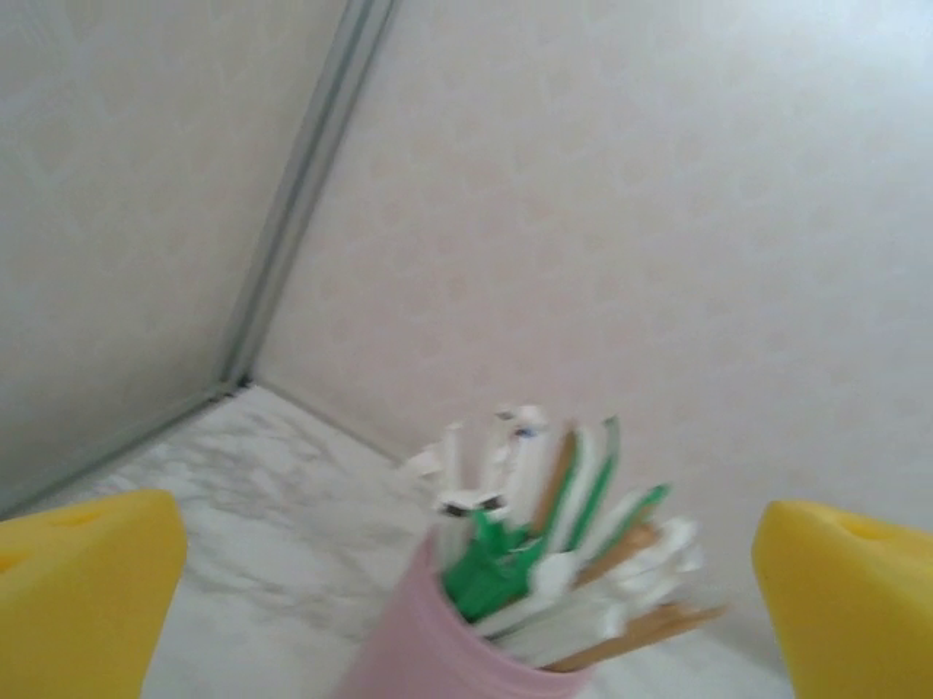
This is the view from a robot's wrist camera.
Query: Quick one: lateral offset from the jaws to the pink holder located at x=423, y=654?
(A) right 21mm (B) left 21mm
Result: (B)
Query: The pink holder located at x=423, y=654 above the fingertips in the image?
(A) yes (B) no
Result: (B)
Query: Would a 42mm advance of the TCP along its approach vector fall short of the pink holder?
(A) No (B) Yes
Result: (B)
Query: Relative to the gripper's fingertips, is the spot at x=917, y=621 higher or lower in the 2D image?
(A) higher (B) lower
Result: (B)
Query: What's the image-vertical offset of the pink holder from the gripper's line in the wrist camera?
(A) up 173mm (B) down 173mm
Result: (B)
